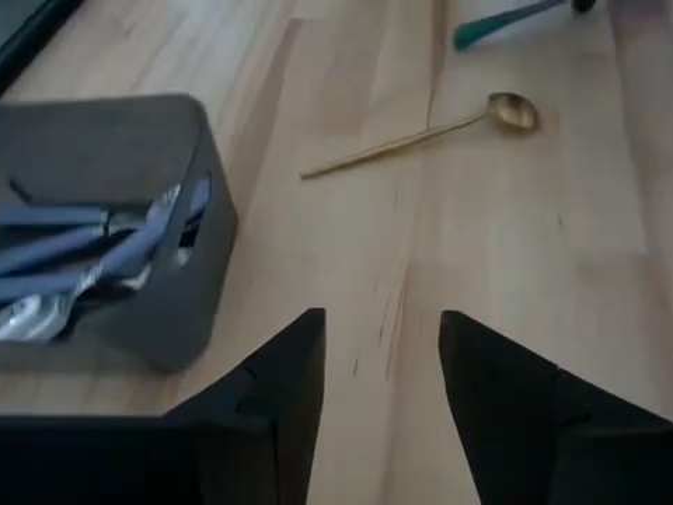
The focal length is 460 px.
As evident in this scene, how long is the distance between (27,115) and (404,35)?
0.964 feet

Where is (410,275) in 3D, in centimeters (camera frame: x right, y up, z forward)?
(4.3, -1.4, 26.6)

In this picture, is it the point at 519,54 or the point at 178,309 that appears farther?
the point at 519,54

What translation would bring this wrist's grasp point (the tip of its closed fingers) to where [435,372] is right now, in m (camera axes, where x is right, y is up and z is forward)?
(0.038, -0.042, 0.124)

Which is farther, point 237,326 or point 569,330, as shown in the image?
point 237,326

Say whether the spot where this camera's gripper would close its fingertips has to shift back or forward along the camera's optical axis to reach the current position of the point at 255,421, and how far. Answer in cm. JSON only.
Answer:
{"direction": "back", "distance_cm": 5.2}

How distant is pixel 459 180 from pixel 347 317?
122 mm

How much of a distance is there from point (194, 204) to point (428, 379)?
149mm

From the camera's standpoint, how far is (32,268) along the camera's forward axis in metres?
0.299

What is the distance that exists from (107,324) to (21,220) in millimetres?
188

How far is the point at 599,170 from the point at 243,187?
23.9 cm

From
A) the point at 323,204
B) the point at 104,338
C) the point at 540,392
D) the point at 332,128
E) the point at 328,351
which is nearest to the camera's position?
the point at 540,392

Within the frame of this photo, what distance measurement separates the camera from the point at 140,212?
314 millimetres

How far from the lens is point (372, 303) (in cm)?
25.9

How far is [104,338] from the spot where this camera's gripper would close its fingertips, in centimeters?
14.6

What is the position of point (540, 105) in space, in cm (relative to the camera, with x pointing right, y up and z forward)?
(15.0, 10.8, 32.9)

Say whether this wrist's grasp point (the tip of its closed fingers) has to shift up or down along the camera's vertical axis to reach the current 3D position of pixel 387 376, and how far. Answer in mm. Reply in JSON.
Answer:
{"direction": "down", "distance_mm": 44}

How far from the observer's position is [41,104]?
260mm

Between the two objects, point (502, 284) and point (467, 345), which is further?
point (502, 284)

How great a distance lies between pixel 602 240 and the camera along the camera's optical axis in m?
0.262

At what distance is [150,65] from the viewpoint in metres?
0.420

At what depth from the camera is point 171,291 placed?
8.52 inches

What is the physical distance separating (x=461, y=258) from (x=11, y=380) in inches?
10.59

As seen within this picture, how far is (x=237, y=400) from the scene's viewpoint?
6.3 cm

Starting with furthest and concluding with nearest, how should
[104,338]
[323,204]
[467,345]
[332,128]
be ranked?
[332,128] > [323,204] > [104,338] > [467,345]

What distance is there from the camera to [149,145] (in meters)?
0.277

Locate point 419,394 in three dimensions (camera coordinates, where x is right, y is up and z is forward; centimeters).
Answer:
(4.2, -7.2, 22.8)
